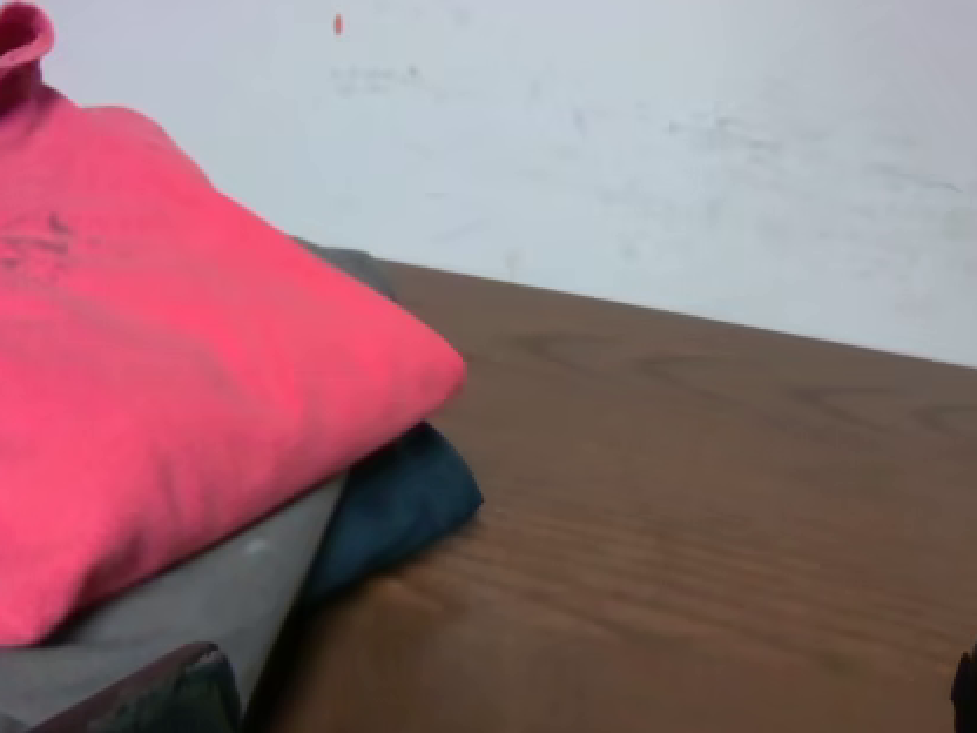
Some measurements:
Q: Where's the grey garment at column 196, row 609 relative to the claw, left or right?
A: Left.
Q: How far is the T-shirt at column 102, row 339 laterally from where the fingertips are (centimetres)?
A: Left 15.2 centimetres.
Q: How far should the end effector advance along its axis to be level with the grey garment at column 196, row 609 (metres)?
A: 0.095 metres.
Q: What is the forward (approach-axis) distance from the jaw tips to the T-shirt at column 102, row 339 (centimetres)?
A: 14.6 centimetres.
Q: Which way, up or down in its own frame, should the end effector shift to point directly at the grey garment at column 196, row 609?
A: Down.
